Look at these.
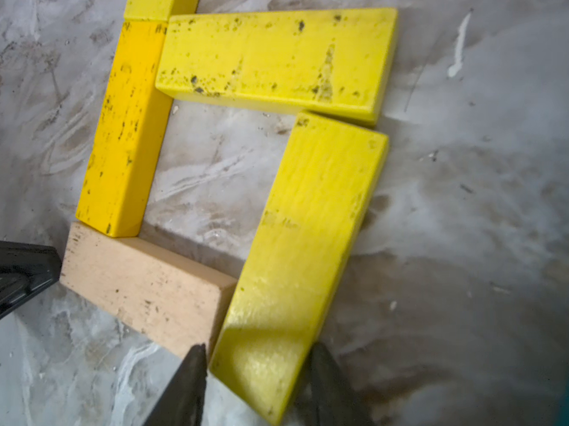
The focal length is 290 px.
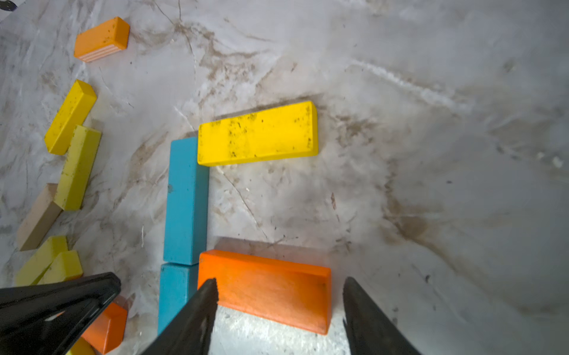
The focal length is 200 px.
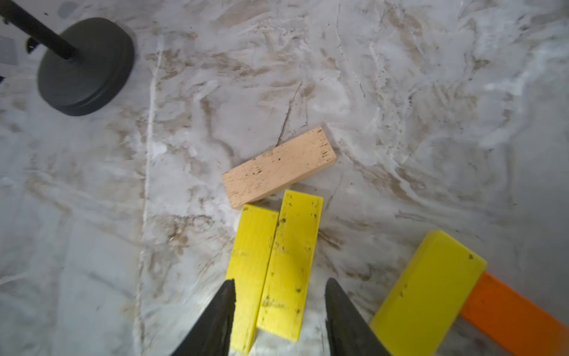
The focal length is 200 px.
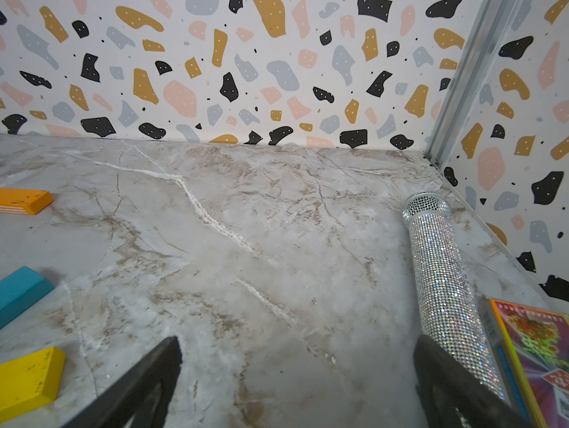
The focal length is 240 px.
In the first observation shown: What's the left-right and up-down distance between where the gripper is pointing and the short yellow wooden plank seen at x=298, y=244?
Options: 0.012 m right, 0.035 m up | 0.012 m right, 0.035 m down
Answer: 0.012 m right, 0.035 m up
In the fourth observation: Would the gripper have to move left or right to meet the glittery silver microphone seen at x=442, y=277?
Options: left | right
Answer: right
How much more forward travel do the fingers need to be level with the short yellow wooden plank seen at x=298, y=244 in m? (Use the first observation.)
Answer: 0.013 m
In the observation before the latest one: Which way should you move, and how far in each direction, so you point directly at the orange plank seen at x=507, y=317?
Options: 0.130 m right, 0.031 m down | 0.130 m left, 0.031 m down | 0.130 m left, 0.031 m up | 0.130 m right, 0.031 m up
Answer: 0.130 m right, 0.031 m down
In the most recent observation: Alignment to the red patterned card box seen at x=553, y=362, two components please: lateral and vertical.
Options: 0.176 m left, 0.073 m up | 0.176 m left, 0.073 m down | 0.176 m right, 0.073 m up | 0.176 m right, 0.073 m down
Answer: 0.176 m right, 0.073 m down
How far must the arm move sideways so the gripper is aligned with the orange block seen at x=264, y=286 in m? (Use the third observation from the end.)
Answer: 0.010 m left
